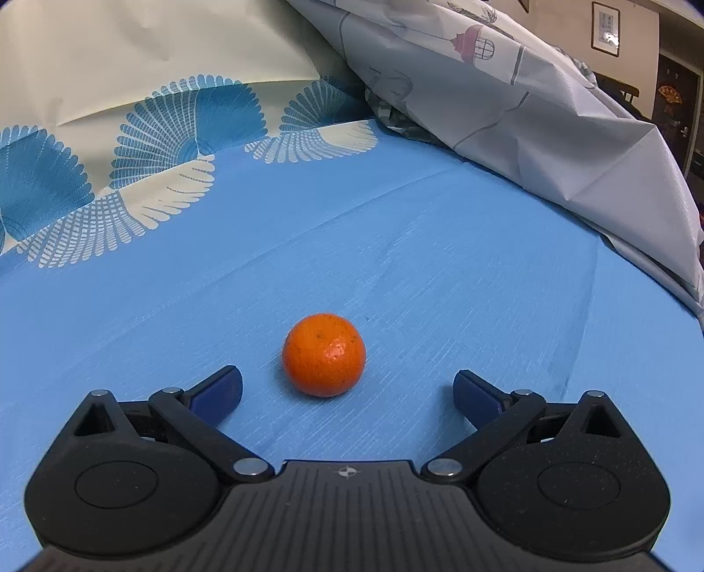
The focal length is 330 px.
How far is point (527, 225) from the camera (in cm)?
28.9
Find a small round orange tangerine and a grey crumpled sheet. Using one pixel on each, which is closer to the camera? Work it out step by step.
Small round orange tangerine: pixel (324, 354), depth ≈ 13.1 cm
Grey crumpled sheet: pixel (528, 97), depth ≈ 32.0 cm
Depths: 13.1 < 32.0
Closer: small round orange tangerine
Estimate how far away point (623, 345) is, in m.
0.167
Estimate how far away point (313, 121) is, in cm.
53.7
